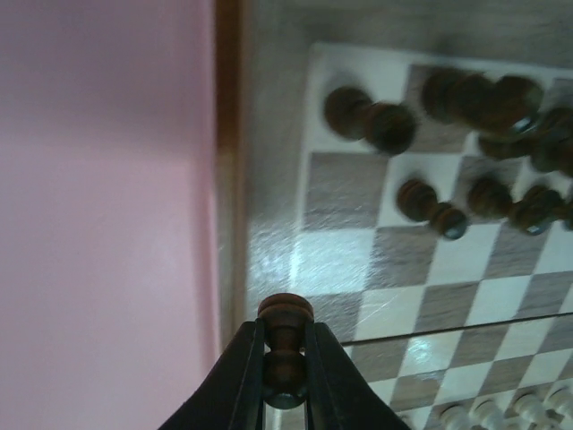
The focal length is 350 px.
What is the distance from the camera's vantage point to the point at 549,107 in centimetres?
13.2

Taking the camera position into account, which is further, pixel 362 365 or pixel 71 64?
pixel 362 365

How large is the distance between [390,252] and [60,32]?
137 millimetres

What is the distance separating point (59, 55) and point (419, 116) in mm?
118

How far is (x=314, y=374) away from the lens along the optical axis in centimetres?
6.6

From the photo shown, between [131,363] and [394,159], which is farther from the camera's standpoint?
[131,363]

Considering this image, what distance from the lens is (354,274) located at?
143 mm

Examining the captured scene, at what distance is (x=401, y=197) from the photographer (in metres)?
0.13

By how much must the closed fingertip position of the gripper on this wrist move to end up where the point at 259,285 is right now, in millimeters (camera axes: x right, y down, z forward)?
(-10, -8, 39)

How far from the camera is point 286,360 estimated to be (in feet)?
0.28

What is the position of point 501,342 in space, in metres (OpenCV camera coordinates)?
(0.119, 0.068, 0.188)

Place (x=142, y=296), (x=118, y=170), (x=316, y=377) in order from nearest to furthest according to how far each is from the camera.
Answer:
(x=316, y=377)
(x=118, y=170)
(x=142, y=296)

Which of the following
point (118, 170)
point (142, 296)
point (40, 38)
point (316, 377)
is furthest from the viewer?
point (142, 296)

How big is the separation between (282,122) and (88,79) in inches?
2.53

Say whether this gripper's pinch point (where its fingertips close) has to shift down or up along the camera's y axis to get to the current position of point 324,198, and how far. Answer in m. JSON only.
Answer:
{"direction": "up", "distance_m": 0.041}

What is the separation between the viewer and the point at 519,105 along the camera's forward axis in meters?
0.09

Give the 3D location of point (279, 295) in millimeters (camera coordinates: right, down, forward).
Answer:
(-1, 22, 101)

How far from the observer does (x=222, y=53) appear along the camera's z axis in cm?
10.8

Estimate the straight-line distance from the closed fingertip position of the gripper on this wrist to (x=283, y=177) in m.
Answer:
0.05

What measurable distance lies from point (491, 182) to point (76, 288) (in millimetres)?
172

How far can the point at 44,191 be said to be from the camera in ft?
0.40

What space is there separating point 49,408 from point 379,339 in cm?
15.8

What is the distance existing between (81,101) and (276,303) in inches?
3.57

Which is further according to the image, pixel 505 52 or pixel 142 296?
pixel 142 296

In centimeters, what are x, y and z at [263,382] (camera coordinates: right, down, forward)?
(-0.5, 3.9, 8.2)

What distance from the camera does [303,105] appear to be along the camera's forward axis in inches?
4.32

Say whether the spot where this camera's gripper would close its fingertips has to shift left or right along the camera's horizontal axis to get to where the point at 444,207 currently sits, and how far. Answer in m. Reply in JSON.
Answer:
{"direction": "right", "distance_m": 0.053}
